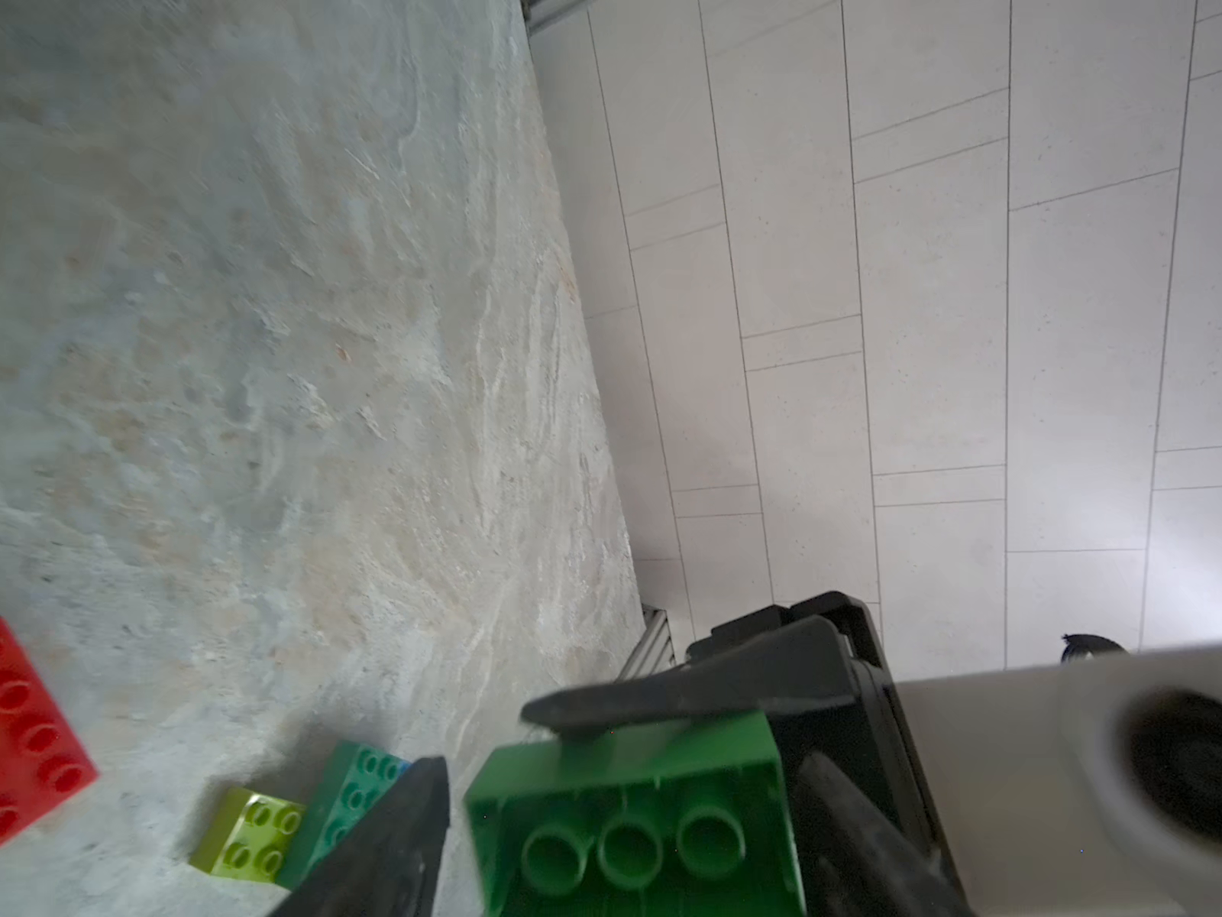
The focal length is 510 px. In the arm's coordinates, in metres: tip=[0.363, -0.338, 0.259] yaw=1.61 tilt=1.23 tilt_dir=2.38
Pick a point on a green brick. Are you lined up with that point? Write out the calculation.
Green brick: at (257, 823)
Spot straight below the gripper: (622, 770)
Gap right in the picture ≈ 0.077 m (measured parallel to the ground, though from here the point appears left of the landing spot)
Gap up in the picture ≈ -0.063 m
Picture right, in the arm's axes = (cos(yaw), sin(yaw)) = (cos(1.61), sin(1.61)) = (-0.039, 0.999)
Picture up, in the arm's axes = (-sin(yaw), cos(yaw)) = (-0.999, -0.039)
Move = gap right × picture right + gap up × picture up = 0.077 × (-0.039, 0.999) + (-0.063) × (-0.999, -0.039) = (0.060, 0.079) m
Goal = tip + move = (0.363, -0.338) + (0.060, 0.079) = (0.423, -0.259) m
Distance to move = √(0.060² + 0.079²) = 0.099 m
Lined up (within 0.02 m)? 0.099 ≥ 0.02, so no
